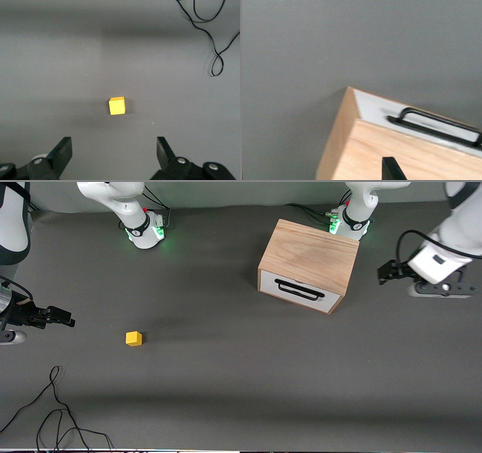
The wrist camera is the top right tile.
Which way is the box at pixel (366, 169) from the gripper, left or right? right
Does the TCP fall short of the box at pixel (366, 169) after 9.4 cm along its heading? yes
